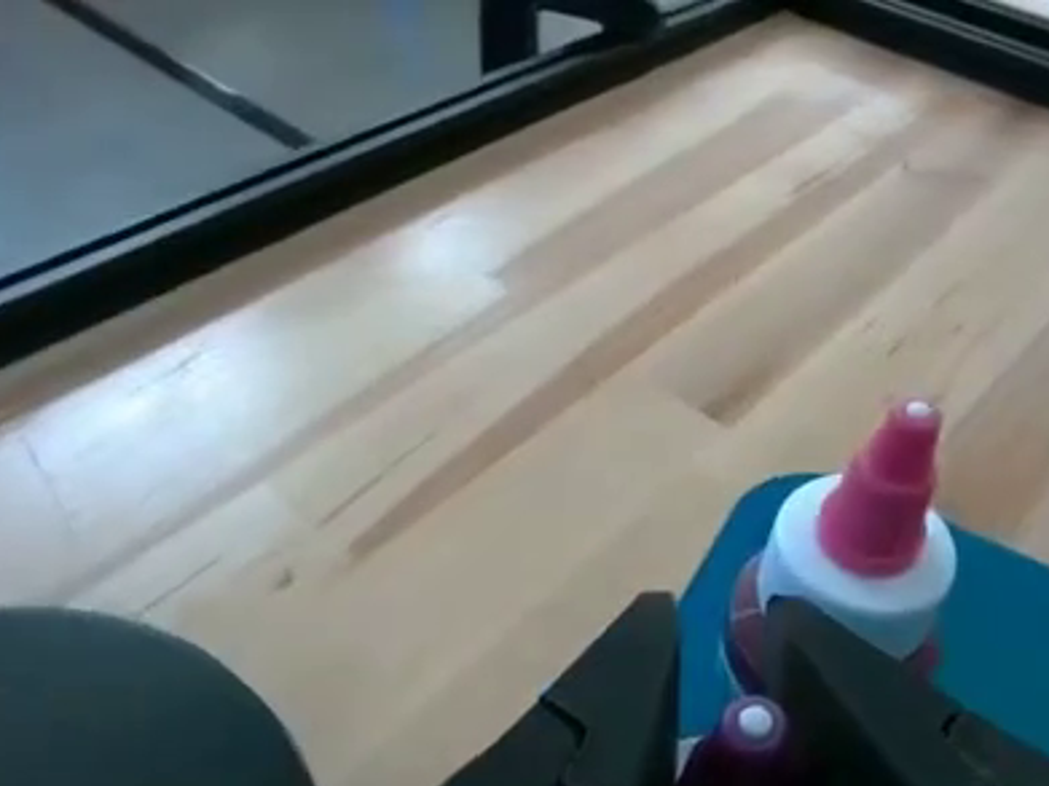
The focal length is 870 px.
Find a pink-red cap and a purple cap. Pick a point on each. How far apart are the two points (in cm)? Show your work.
Pink-red cap: pixel (875, 524), depth: about 11.7 cm
Purple cap: pixel (741, 755), depth: about 8.7 cm
Gap across the image: about 3.0 cm
Depth gap = 11.7 - 8.7 = 3.0 cm
Distance = sqrt(gap across the image^2 + depth gap^2) = sqrt(3.0^2 + 3.0^2) = 4.2 cm
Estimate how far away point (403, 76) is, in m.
2.441
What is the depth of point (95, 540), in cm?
22.9
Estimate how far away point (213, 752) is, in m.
0.166
